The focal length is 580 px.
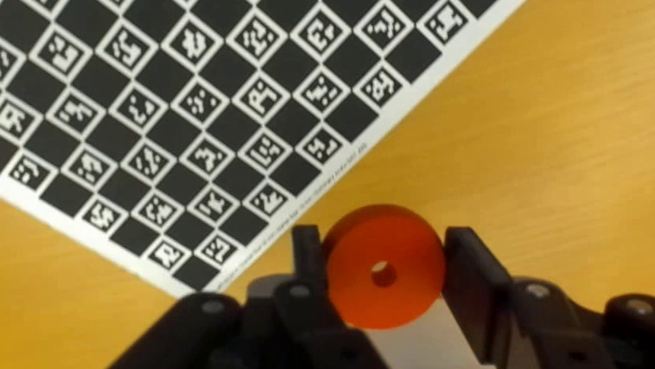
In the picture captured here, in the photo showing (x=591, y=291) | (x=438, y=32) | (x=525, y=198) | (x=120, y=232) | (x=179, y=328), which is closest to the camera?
(x=179, y=328)

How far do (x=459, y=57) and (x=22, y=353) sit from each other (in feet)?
0.972

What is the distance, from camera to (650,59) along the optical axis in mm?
293

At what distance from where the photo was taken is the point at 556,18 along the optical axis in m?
0.277

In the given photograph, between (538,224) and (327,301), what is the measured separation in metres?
0.239

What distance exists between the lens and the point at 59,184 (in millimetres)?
272

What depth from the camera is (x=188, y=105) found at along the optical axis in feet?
0.863

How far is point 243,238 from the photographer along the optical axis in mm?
305

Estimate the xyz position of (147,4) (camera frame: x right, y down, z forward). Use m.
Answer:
(-0.076, -0.075, 0.238)

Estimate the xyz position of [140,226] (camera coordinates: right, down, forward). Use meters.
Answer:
(-0.096, 0.022, 0.291)

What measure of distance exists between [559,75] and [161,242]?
8.45 inches

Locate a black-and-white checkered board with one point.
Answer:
[166, 71]

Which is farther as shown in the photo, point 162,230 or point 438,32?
point 162,230

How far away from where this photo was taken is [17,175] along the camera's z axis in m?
0.266

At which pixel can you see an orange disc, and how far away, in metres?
(386, 241), 0.164 metres

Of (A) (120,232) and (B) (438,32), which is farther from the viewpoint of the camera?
(A) (120,232)

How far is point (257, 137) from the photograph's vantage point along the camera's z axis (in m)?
0.277

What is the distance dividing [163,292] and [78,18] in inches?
6.25

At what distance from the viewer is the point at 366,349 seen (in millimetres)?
99
